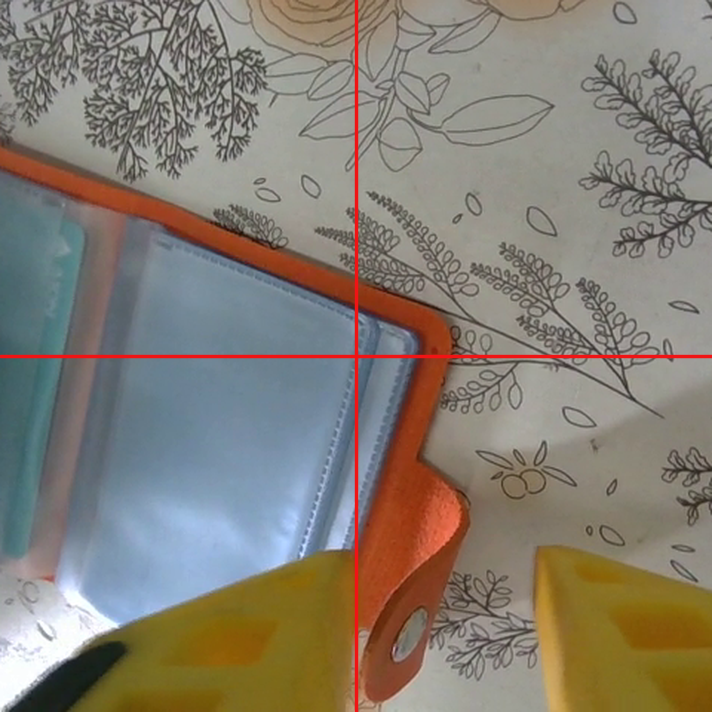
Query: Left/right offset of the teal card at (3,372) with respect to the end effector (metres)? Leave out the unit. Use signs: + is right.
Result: -0.103
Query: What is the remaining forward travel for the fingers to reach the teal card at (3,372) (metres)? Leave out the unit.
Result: 0.052
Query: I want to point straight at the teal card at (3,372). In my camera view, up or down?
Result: up
